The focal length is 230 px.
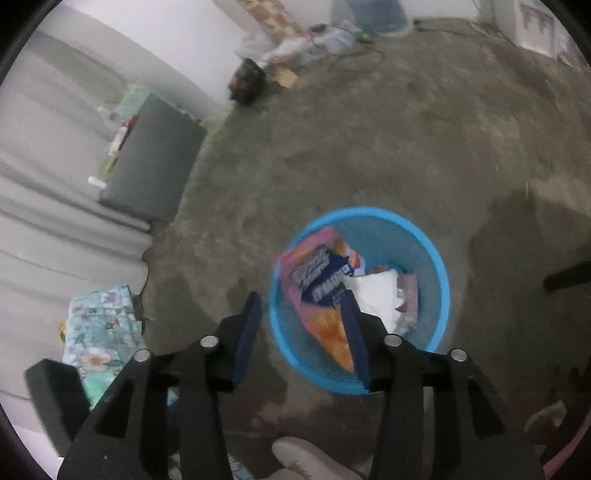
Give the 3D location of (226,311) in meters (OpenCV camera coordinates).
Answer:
(-0.240, 0.207, 0.667)

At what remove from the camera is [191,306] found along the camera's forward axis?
764mm

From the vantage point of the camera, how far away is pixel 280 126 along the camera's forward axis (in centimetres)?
71.5

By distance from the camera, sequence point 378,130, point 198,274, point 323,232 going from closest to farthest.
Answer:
point 323,232, point 378,130, point 198,274

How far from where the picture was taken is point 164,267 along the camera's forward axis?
924mm

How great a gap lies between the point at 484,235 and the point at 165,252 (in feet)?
3.87

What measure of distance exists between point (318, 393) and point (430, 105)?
799mm

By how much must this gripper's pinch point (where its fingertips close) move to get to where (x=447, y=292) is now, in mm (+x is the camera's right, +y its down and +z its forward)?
(168, 20, 98)

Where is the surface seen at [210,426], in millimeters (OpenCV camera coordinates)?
(-25, 49, 44)

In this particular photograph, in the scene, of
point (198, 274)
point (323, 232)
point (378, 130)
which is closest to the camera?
point (323, 232)

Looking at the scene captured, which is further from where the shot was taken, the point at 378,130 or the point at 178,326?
the point at 178,326

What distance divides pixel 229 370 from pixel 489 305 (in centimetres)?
48.7

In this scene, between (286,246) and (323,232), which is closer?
(323,232)

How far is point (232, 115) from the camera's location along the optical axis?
897mm

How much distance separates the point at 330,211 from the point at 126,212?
3.064 feet

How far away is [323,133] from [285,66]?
1.728 ft

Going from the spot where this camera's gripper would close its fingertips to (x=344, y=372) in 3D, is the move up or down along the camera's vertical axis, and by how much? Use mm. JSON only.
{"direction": "down", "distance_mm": 128}

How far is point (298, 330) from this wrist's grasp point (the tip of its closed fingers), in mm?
215

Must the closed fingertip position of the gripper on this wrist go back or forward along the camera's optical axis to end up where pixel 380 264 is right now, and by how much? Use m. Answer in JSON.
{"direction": "forward", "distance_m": 0.261}

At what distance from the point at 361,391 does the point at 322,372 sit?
0.209ft

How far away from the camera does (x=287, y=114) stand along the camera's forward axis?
28.10 inches

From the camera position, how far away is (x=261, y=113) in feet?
2.59

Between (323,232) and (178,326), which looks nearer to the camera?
(323,232)

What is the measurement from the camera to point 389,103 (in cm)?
53.0

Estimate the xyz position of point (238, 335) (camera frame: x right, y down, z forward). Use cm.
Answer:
(-2.7, 3.8, 8.8)

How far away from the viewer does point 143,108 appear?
0.78 m

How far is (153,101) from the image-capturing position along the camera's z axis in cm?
80.7
